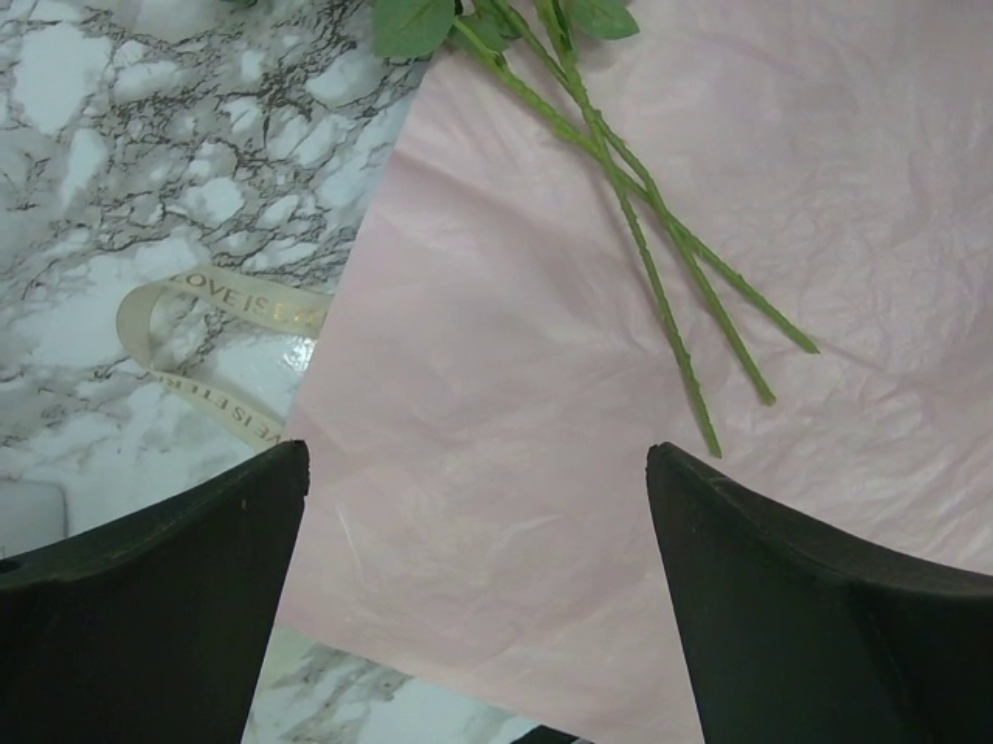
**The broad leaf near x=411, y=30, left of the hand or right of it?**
Left

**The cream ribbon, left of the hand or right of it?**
Left

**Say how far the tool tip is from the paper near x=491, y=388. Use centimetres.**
18.9 cm

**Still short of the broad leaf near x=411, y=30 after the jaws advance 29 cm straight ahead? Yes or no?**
No

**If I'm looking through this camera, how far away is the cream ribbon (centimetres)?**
32.6 cm

